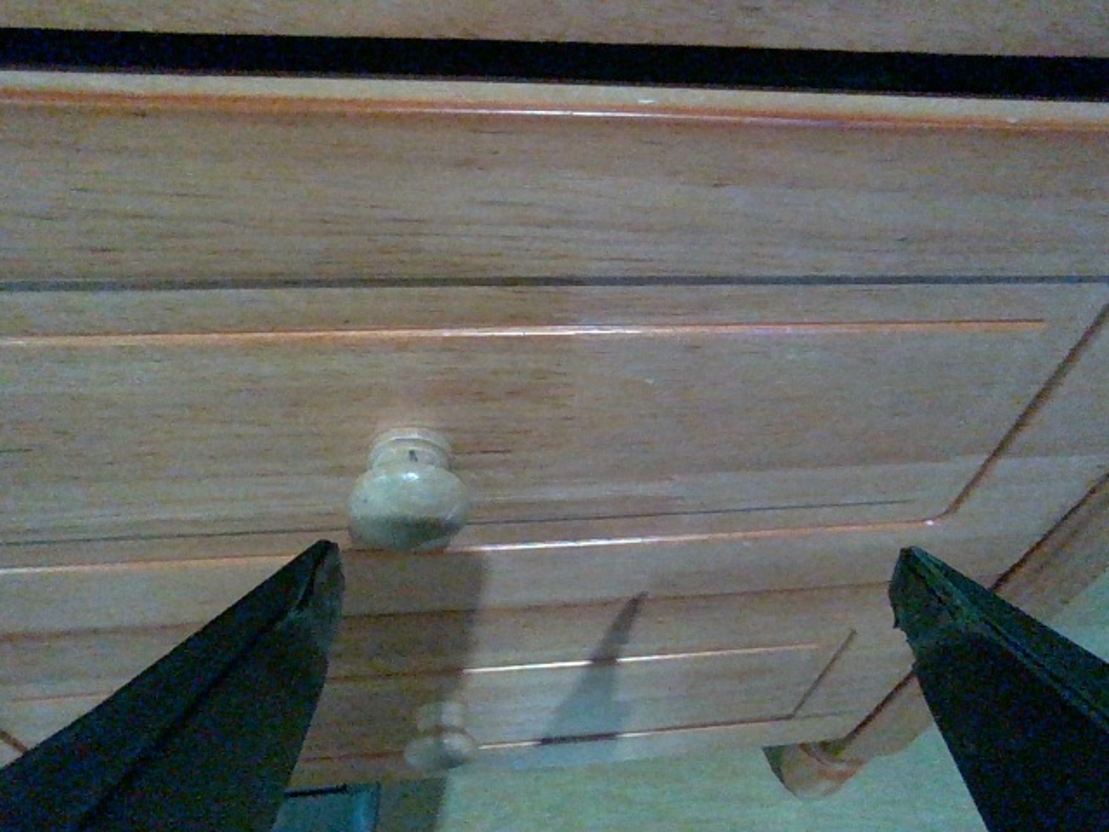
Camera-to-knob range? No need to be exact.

Approximately 5 in.

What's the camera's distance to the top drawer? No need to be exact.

Its depth is about 6 in.

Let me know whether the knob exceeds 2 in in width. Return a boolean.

false

